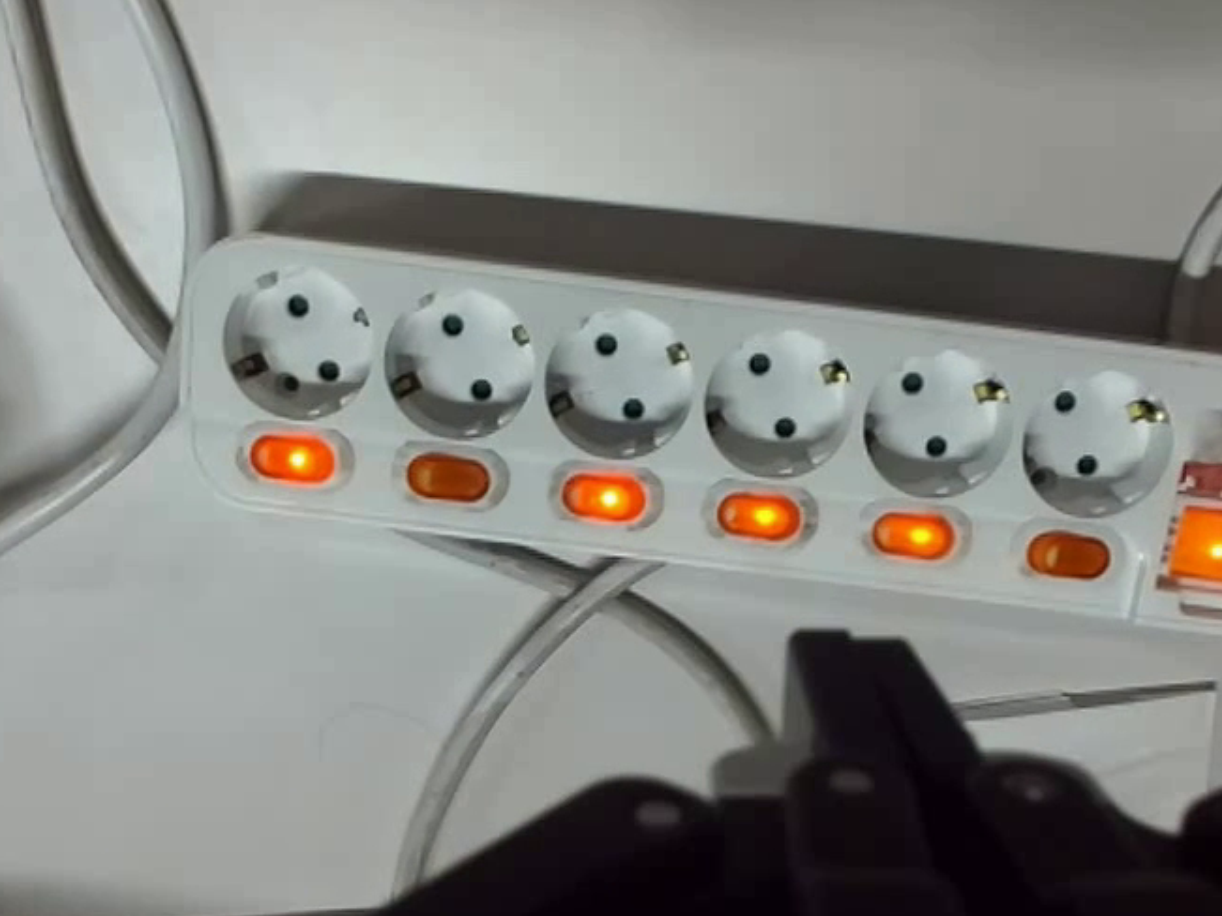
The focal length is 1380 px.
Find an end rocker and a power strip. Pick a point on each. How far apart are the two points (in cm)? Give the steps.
End rocker: pixel (291, 458), depth ≈ 37.0 cm
Power strip: pixel (684, 488), depth ≈ 36.9 cm
Offset across the image ≈ 10.6 cm
Depth offset = 37.0 − 36.9 = 0.1 cm
Straight-line distance = √(offset across the image² + depth offset²) = √(10.6² + 0.1²) = 10.6 cm
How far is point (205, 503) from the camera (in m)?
0.423
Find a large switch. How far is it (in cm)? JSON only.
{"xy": [1221, 543], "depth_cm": 37.1}
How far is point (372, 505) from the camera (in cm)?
37.5
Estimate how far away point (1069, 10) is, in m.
0.363
